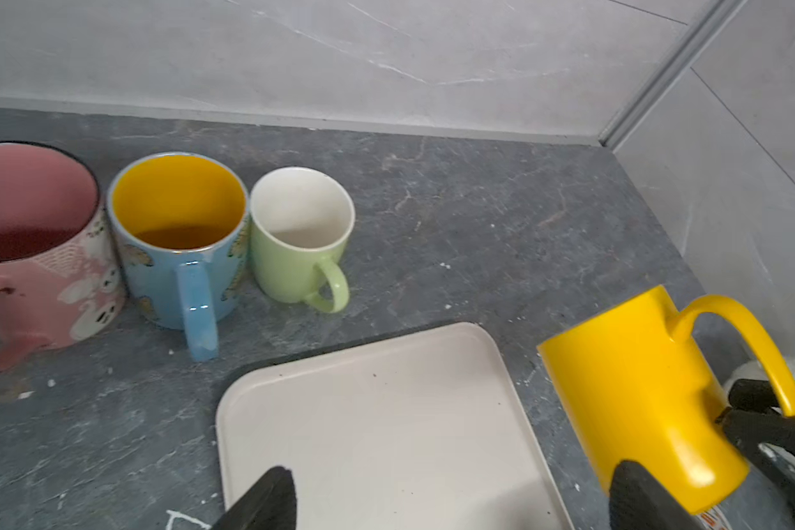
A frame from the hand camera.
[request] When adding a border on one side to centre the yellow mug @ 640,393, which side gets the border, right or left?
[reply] right
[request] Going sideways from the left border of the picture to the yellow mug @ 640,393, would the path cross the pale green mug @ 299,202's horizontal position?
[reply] yes
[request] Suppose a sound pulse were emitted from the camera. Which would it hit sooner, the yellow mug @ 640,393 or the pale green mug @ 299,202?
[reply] the yellow mug
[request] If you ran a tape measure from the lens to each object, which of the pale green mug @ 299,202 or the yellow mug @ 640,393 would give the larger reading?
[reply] the pale green mug
